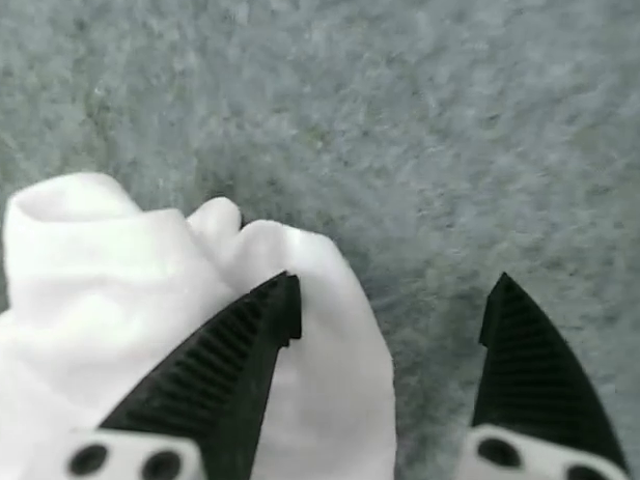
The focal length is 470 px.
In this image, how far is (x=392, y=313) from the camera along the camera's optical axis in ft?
0.45

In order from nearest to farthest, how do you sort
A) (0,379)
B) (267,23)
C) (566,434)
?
(566,434) → (267,23) → (0,379)

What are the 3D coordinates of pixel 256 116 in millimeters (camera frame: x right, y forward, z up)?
(-16, 116, 31)

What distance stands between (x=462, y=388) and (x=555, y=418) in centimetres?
7.0

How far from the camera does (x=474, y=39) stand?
0.363ft

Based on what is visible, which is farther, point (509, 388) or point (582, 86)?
point (582, 86)

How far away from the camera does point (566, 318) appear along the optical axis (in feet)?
0.46

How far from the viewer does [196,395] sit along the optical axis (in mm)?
90

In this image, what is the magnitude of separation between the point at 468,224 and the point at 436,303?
25 mm

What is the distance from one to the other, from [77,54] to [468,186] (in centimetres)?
10.1

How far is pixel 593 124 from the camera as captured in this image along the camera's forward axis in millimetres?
118

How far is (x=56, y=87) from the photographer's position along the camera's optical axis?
113 millimetres

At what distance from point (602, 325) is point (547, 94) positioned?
0.07m

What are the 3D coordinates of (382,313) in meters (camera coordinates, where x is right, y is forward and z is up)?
(0.018, 0.137, -0.021)

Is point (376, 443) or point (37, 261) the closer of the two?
point (37, 261)

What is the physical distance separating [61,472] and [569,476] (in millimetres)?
75

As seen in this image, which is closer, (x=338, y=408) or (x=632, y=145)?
(x=632, y=145)

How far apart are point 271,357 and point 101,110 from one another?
0.07 meters

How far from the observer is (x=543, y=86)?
115 mm

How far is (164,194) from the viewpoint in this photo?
0.403 feet

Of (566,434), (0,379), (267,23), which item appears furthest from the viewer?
(0,379)

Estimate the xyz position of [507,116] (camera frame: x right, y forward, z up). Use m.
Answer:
(0.046, 0.117, 0.030)

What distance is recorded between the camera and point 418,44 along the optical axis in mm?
111
